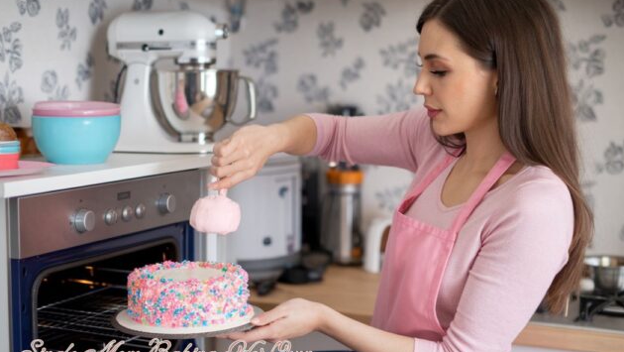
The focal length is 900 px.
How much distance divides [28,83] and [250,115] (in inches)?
20.6

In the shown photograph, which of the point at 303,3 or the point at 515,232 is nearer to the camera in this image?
the point at 515,232

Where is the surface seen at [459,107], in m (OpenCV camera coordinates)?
(0.24, -0.11, 1.50)

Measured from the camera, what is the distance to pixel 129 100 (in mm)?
2090

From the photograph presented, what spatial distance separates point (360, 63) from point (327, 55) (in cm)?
11

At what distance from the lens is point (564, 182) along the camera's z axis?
4.88 ft

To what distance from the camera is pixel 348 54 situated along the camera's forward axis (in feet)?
8.96

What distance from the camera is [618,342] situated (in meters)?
1.96

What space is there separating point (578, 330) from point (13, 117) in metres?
1.34

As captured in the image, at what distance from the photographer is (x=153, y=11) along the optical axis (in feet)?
7.09

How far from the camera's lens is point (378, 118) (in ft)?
6.21

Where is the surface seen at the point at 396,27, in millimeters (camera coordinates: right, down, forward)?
(249, -437, 2665)

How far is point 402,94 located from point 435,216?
1.11 m

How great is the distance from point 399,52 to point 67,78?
0.99 metres

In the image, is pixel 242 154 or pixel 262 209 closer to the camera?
pixel 242 154

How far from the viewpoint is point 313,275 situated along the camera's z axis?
8.02ft

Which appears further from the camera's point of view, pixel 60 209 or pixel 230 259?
pixel 230 259

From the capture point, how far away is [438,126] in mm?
1534

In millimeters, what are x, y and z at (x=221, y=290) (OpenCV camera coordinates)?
(-141, 178, 1407)

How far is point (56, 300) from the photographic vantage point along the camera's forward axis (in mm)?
1796

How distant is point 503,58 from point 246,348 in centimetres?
65
